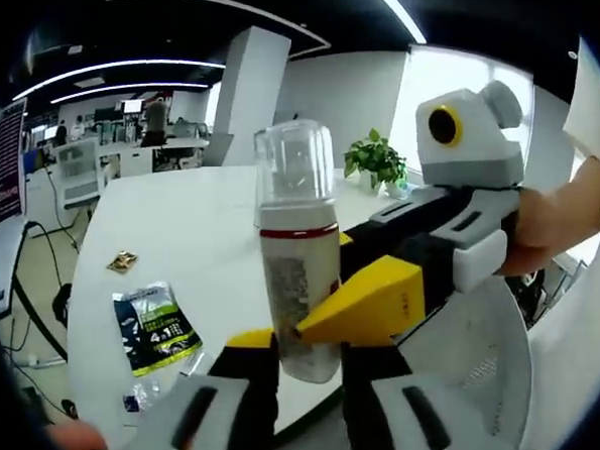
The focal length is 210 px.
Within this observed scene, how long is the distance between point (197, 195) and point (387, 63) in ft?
9.89

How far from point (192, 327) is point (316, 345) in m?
0.25

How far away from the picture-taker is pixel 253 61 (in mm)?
2313

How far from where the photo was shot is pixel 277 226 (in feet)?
0.23

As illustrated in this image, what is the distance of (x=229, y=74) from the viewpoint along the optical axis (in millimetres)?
2471

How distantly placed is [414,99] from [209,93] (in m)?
5.44

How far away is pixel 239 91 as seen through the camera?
2.46 meters

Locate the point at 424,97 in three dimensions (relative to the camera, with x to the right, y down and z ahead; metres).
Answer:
(1.505, -1.605, 1.954)

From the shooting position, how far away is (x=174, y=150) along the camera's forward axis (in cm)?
239.0

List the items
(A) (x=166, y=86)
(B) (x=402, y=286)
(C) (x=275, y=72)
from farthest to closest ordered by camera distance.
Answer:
(A) (x=166, y=86) → (C) (x=275, y=72) → (B) (x=402, y=286)

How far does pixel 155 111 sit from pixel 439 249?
13.846 ft

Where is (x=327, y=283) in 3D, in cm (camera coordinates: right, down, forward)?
(1.0, 2.2, 7.8)

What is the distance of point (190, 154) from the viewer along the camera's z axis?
8.481ft

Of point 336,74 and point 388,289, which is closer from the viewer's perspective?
point 388,289

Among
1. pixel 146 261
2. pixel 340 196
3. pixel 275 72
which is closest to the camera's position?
pixel 146 261

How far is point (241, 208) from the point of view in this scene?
674 mm

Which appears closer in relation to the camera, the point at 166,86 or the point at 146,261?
the point at 146,261

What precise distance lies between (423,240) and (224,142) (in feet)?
7.69

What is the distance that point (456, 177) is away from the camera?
0.11 m

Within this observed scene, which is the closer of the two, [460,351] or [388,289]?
[388,289]

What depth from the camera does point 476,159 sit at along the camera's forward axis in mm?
89

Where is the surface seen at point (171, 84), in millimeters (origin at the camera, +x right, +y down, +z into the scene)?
(-3624, -3926, 4151)

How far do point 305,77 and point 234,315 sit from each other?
3964mm
